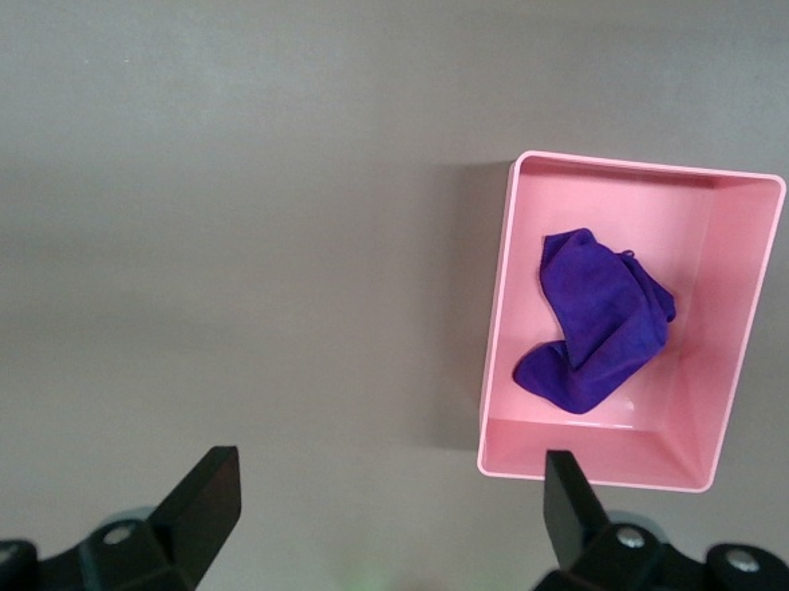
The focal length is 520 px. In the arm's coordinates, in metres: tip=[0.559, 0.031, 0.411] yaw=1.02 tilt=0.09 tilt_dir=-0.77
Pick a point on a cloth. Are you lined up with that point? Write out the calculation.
Cloth: at (614, 312)
Where the gripper would land: (426, 247)
Offset right in the picture ≈ 0.200 m
Offset up in the picture ≈ -0.066 m
Picture right, in the arm's axes = (cos(yaw), sin(yaw)) = (cos(1.02), sin(1.02)) = (0.523, 0.852)
Picture up, in the arm's axes = (-sin(yaw), cos(yaw)) = (-0.852, 0.523)
Move = offset right * picture right + offset up * picture up = 0.200 * (0.523, 0.852) + (-0.066) * (-0.852, 0.523) = (0.161, 0.136) m
New position = tip + move = (0.559, 0.031) + (0.161, 0.136) = (0.720, 0.167) m
Length of the move = sqrt(0.161^2 + 0.136^2) = 0.211 m
Lined up (within 0.02 m)? 0.211 >= 0.02, so no
